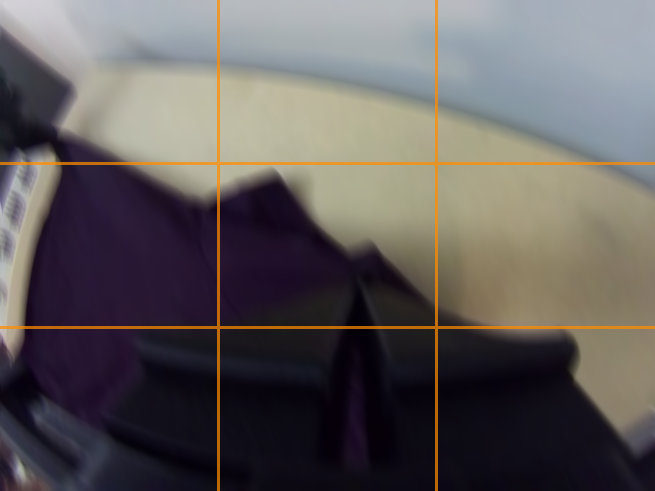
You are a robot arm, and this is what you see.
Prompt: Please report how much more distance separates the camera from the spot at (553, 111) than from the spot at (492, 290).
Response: 3.3 cm

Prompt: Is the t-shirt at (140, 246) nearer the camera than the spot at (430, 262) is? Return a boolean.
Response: False

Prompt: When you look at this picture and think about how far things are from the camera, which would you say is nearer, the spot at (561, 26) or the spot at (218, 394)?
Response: The spot at (218, 394)

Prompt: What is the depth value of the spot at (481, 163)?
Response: 16.6 cm

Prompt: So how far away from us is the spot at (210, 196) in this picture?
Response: 22.9 cm

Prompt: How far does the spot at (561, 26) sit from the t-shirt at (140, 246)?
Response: 36.1 cm

